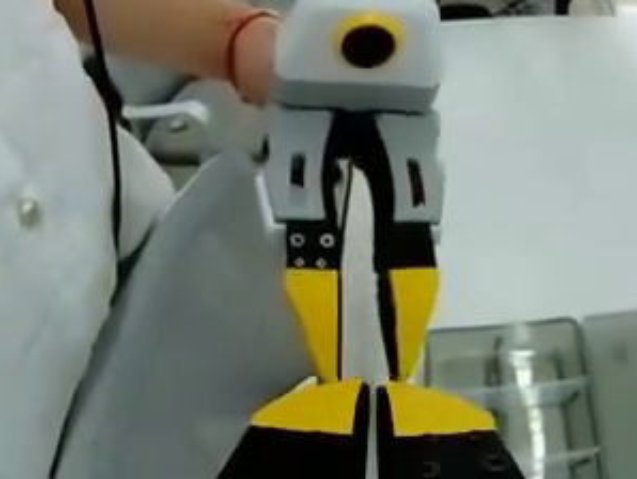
Q: Please tell me the depth of the box at x=544, y=396 as seen from the camera.
A: 281 millimetres
Q: From this vantage point, how far off is point x=210, y=155?
A: 1195 millimetres
Q: Looking at this photo, what's the depth of point x=501, y=460?
A: 73 millimetres
Q: What distance separates point x=473, y=131 from the camera?
A: 517 millimetres
Q: I want the depth gap: how far behind point x=409, y=358 is point x=197, y=433?
A: 111 millimetres
Q: Guess how far point x=355, y=281 is from the lens.
A: 423 millimetres
